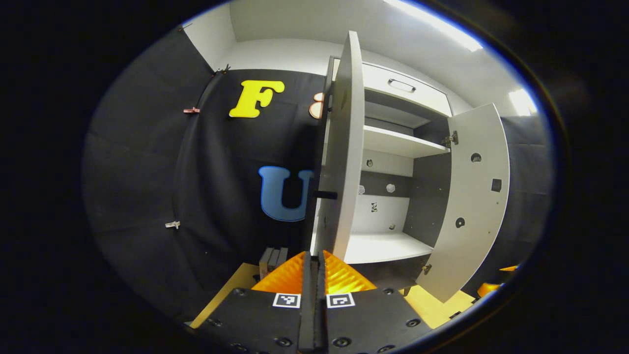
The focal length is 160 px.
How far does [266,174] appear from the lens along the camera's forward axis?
35.0 centimetres

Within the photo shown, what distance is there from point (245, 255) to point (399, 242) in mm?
373

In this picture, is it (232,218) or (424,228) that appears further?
(232,218)

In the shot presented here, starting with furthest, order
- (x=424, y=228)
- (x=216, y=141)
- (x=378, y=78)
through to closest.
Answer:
(x=216, y=141), (x=424, y=228), (x=378, y=78)

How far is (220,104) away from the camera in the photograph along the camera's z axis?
1.041ft

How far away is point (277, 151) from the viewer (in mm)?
354

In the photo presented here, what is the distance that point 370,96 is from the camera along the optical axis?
0.212m

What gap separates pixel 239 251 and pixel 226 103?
0.442 meters

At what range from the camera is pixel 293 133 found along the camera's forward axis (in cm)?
36.1

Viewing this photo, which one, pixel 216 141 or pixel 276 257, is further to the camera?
pixel 216 141

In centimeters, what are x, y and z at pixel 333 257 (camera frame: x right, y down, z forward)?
(1.6, 7.2, 11.1)

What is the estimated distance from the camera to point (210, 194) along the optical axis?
32.2cm

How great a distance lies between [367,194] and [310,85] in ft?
1.182

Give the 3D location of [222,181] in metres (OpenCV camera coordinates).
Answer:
(-0.216, 0.006, 0.328)

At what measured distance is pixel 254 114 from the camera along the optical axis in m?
0.338

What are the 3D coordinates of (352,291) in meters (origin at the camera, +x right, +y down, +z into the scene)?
(0.022, 0.074, 0.067)

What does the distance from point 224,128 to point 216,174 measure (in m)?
0.131

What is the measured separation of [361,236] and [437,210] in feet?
0.564

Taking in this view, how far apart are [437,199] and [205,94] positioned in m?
0.631

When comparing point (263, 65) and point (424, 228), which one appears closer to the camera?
point (424, 228)

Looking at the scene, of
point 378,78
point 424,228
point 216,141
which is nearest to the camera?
point 378,78

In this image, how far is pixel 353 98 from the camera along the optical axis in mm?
125

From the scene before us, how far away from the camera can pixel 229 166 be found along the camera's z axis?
0.331 metres
